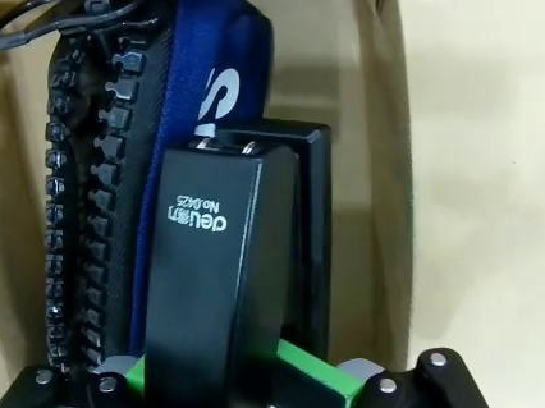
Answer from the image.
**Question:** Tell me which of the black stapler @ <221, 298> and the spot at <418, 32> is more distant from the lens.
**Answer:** the spot at <418, 32>

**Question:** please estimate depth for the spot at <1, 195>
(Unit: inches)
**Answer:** 8.0 in

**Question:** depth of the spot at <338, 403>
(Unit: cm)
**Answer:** 10.7 cm

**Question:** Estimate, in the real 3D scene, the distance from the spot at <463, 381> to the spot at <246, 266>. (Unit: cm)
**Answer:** 6.3 cm

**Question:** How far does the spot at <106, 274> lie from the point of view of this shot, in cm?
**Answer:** 13.0 cm

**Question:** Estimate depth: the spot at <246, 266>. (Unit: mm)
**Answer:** 90 mm

